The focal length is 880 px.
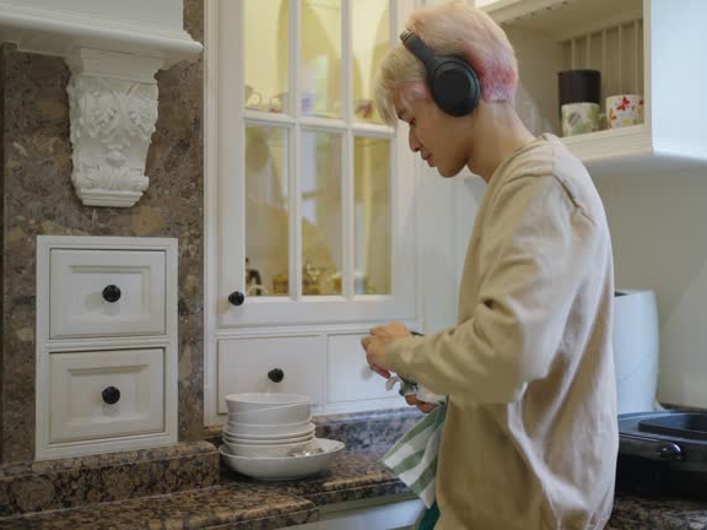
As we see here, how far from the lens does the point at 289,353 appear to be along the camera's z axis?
86.6 inches

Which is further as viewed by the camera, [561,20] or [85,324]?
[561,20]

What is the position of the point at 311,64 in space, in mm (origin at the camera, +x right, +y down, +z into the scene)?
(-111, -526, 2318)

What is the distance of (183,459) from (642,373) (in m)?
1.09

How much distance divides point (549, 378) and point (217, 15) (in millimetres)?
1380

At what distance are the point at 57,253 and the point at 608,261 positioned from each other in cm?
113

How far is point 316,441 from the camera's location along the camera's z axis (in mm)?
2053

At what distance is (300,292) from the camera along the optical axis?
2231 mm

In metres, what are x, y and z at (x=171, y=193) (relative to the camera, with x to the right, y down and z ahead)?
(-0.39, -0.15, 1.91)

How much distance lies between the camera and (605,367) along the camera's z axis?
1120mm

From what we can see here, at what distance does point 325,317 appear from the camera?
89.0 inches

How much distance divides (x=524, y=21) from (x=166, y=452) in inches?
56.1

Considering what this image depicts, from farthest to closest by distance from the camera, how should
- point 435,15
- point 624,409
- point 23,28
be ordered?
point 624,409 > point 23,28 > point 435,15

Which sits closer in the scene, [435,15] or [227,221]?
[435,15]

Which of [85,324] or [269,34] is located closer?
[85,324]

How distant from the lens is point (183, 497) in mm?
1819

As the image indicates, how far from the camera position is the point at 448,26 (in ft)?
3.79

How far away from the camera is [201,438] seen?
6.39 ft

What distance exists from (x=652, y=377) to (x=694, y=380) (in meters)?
0.12

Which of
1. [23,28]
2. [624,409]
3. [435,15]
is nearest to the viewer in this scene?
[435,15]

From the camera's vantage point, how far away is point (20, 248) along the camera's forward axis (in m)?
1.74

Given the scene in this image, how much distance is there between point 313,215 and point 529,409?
1.32 metres

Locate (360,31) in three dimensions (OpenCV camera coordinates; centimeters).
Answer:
(2, -63, 239)
